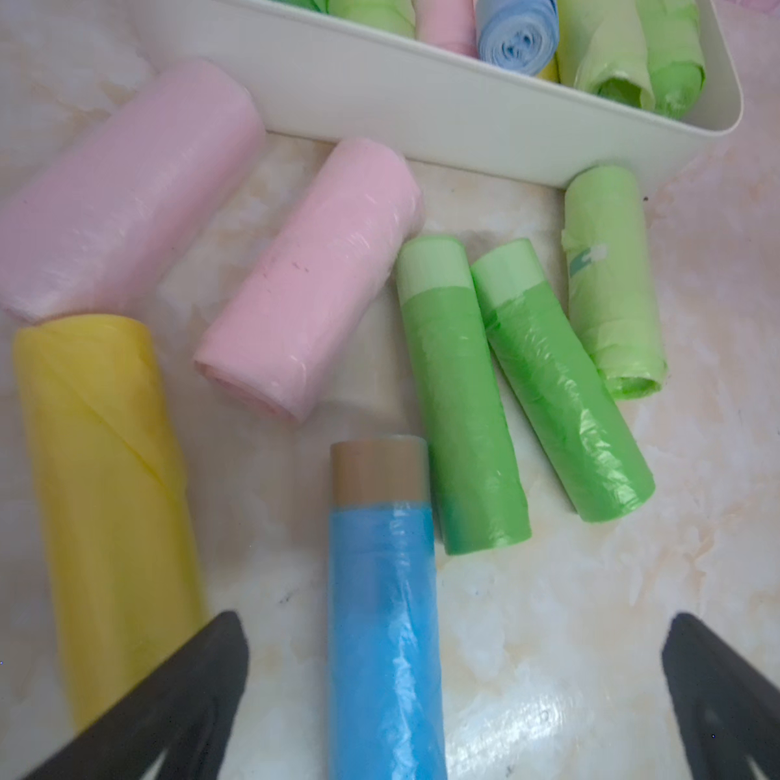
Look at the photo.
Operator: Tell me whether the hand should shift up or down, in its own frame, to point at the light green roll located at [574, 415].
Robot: down
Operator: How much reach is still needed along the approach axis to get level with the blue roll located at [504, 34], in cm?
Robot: 22.8
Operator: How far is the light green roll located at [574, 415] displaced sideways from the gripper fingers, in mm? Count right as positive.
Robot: 61
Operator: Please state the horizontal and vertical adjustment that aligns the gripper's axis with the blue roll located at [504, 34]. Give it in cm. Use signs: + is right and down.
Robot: [2.8, -14.2]
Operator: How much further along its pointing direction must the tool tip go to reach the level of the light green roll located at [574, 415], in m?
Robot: 0.131
